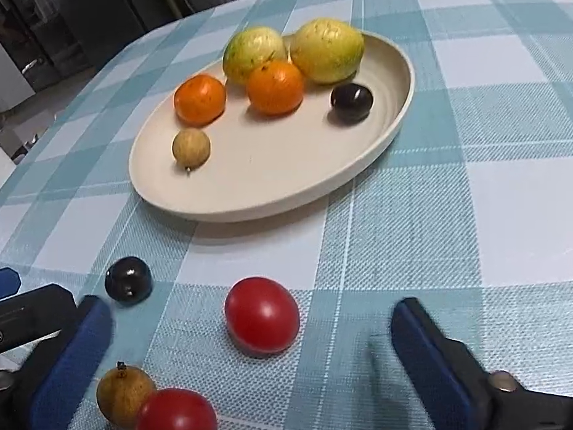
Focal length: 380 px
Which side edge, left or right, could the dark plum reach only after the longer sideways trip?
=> right
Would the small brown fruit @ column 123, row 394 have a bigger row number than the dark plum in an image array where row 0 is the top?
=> yes
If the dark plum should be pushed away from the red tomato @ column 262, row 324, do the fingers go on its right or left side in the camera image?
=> right
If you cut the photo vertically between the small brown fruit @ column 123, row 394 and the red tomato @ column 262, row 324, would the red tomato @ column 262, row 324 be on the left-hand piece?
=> no
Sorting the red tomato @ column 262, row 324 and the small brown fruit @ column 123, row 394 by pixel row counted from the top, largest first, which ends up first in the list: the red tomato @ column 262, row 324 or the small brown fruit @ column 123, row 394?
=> the small brown fruit
